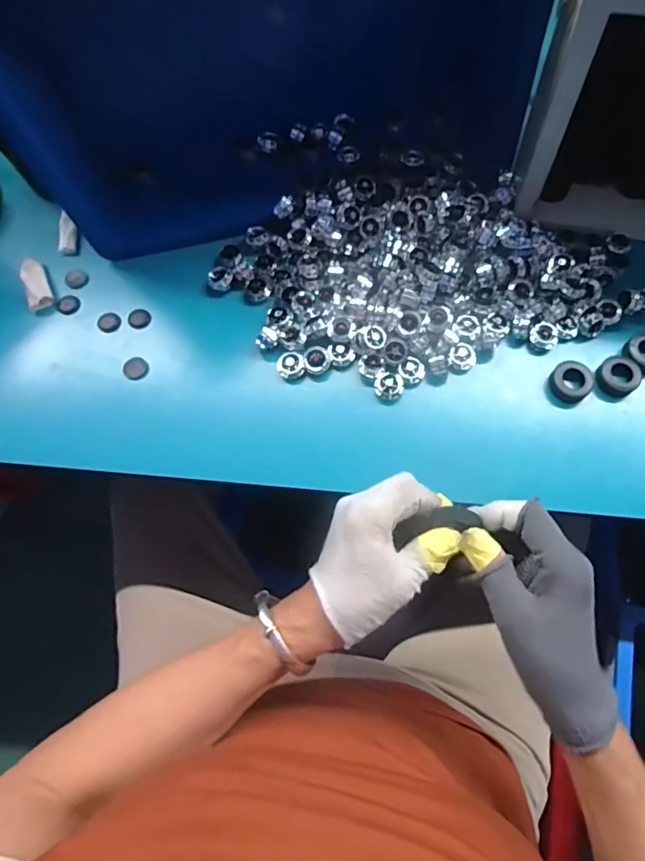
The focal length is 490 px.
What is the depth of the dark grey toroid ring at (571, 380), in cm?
45.8
